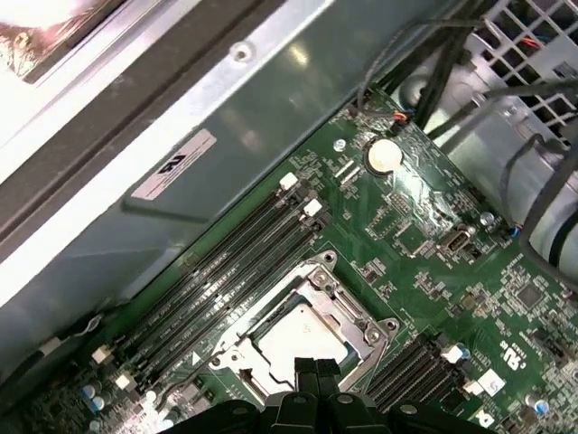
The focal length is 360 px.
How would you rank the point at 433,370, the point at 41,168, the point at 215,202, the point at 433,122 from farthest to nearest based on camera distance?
1. the point at 433,122
2. the point at 433,370
3. the point at 215,202
4. the point at 41,168

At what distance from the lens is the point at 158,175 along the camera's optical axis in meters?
0.108

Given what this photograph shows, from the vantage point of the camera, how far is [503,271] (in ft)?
0.714

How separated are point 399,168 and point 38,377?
24.4 centimetres

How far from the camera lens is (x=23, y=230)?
73 millimetres

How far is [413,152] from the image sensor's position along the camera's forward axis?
0.726 feet

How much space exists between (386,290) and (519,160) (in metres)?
0.125

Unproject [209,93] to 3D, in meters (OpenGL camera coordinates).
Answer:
(-0.016, 0.027, -0.074)

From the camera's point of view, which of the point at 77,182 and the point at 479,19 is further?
the point at 479,19

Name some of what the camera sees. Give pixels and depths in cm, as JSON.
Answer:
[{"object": "cpu", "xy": [297, 338], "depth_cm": 21.0}]

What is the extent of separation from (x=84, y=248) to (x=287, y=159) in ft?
0.448

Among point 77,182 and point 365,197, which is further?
point 365,197

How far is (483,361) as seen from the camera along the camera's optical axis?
0.216m

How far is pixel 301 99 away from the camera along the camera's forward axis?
0.154m

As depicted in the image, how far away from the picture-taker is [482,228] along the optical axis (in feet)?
0.717

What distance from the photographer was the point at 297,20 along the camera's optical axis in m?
0.075

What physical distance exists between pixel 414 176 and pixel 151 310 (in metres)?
0.182

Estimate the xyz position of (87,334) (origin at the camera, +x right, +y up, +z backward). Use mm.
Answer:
(-120, -66, -209)
